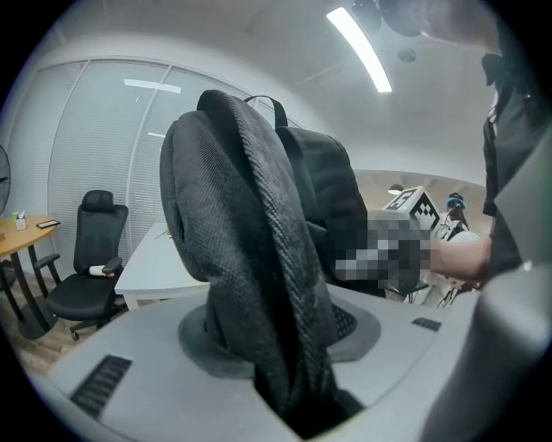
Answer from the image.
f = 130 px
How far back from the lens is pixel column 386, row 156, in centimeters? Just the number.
186.4
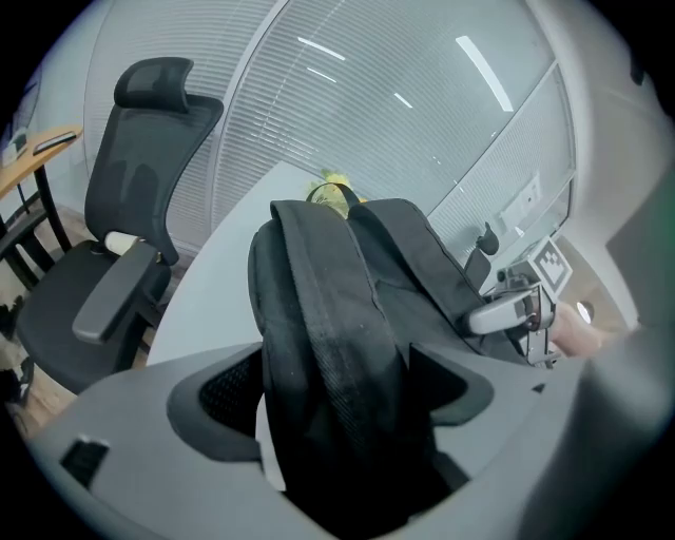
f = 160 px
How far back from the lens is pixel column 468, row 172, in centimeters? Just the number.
61.9
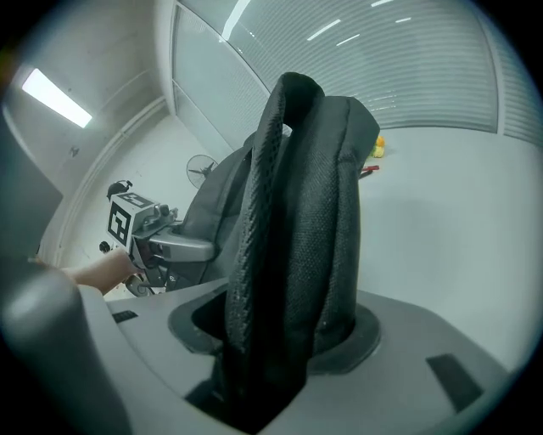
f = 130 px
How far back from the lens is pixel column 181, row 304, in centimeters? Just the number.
5.4
